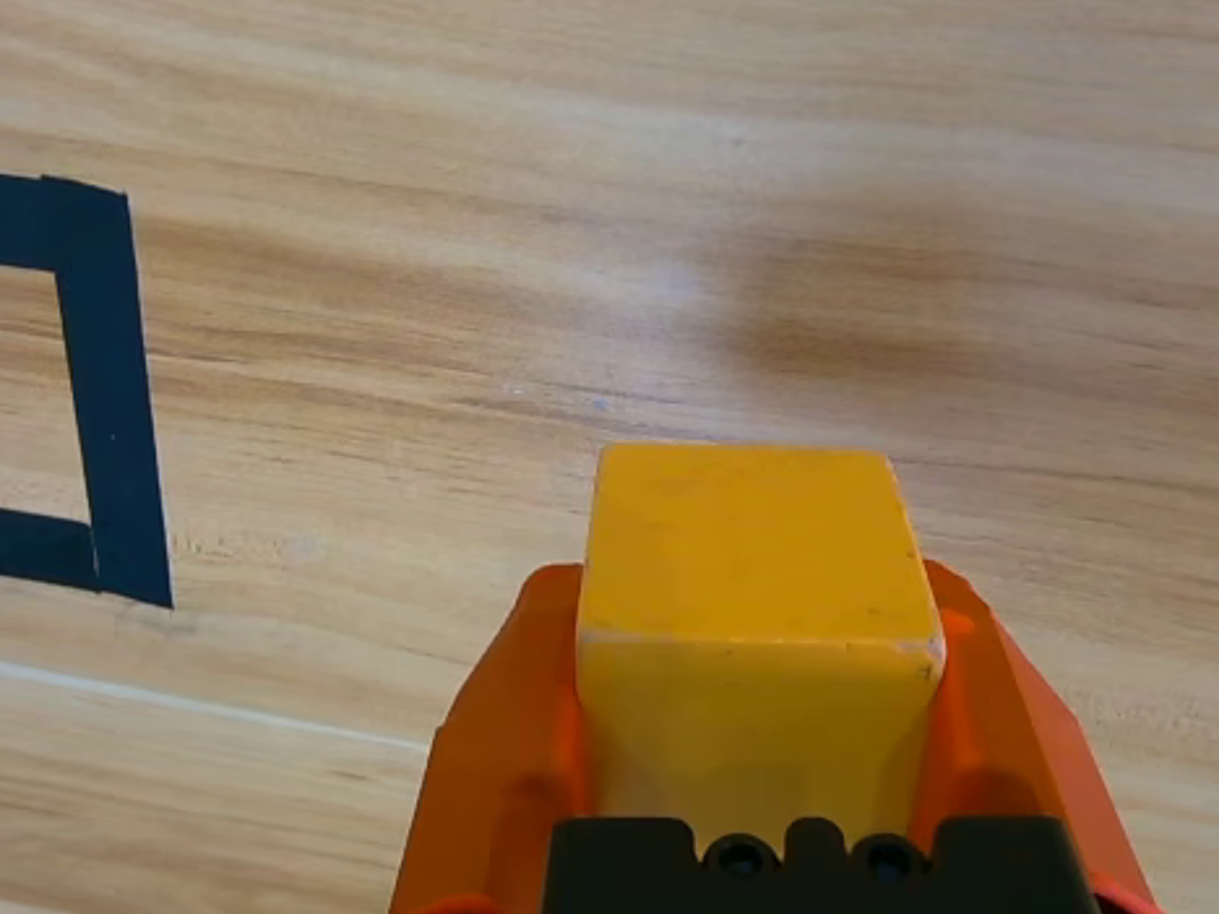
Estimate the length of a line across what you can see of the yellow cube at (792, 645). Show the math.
True size ≈ 4.1 cm
Endpoints: (579, 645), (944, 645)
Size in pixels = 944 − 579 = 365 px
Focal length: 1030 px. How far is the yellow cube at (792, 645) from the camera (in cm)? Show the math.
Distance = focal length × true size ÷ size in pixels = 1030 × 4.1 ÷ 365 = 11.6 cm
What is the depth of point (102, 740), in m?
0.282
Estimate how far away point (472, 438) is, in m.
0.228
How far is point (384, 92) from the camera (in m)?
0.199
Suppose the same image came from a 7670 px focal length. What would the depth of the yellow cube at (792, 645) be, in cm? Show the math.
Distance = focal length × true size ÷ size in pixels = 7670 × 4.1 ÷ 365 = 86.2 cm
